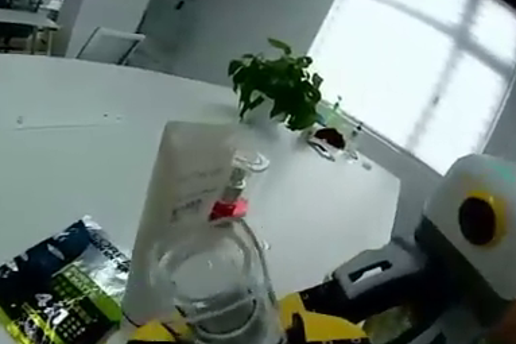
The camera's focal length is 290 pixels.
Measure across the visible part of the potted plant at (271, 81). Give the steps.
Physical size ≈ 35.3 cm
Edge pixels: (229, 72), (320, 92)
Apparent size = √((320 - 229)² + (92 - 72)²) = 93 px
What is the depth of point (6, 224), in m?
0.217
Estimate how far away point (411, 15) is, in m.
1.888
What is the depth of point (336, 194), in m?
0.774
